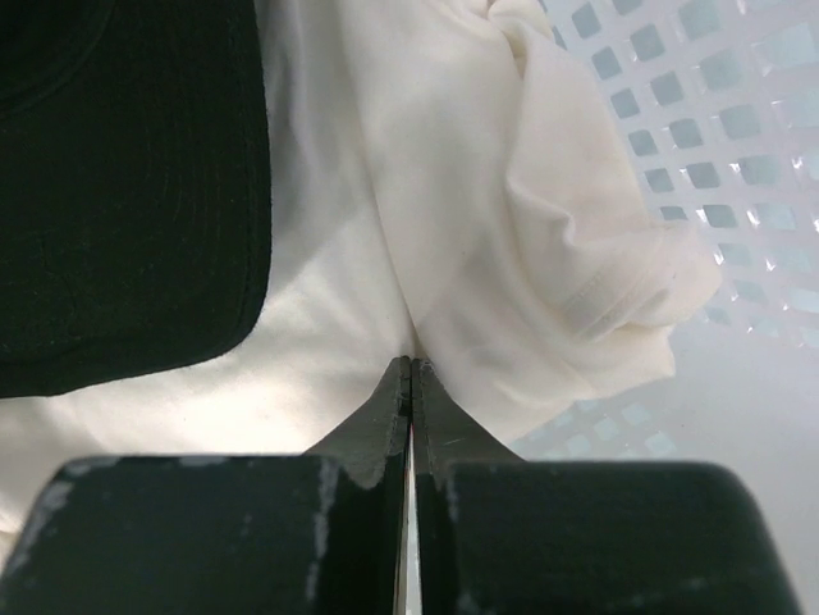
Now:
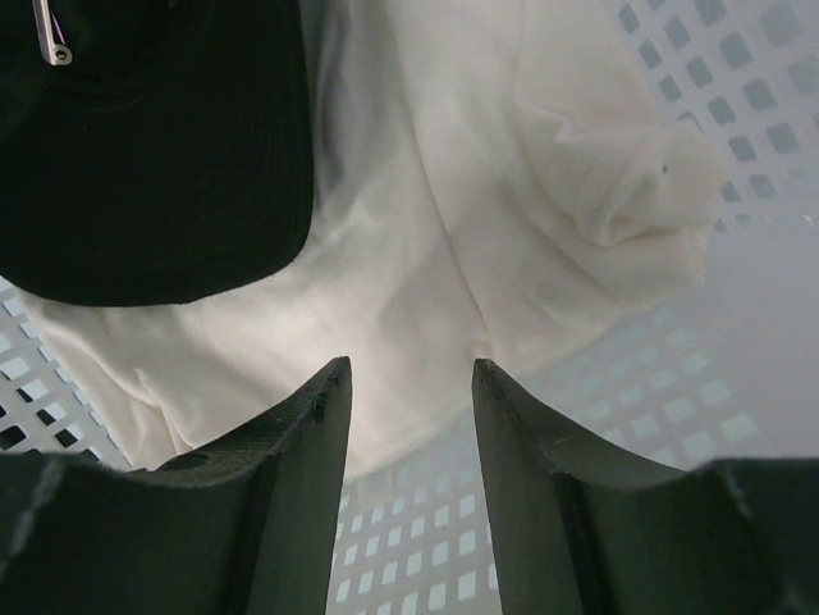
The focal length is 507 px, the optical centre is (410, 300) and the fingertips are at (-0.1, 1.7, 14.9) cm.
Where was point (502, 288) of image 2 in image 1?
[469, 374]
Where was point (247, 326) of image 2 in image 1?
[147, 413]
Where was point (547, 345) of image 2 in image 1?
[508, 425]
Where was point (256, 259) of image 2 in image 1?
[166, 346]
